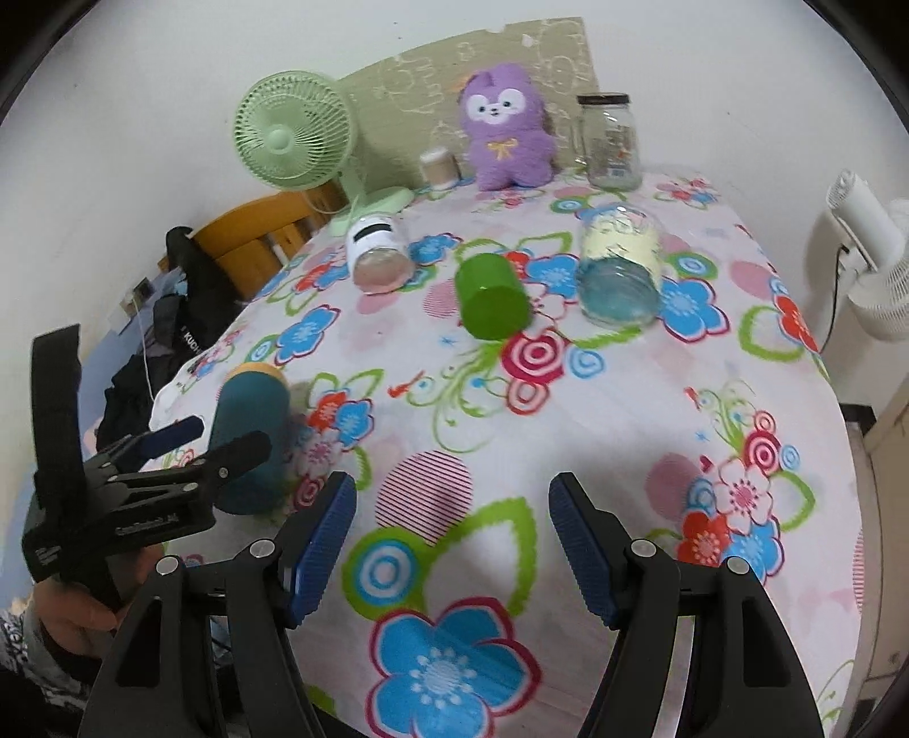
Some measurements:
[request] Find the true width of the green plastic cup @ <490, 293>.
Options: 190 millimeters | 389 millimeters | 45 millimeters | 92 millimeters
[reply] 45 millimeters
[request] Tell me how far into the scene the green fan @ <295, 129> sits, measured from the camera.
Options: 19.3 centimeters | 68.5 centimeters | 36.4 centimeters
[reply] 36.4 centimeters
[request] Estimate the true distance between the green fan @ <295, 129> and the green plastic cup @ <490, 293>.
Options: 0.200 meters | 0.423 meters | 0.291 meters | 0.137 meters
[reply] 0.423 meters
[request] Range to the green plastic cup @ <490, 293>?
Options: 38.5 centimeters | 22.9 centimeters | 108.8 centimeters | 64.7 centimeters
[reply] 22.9 centimeters
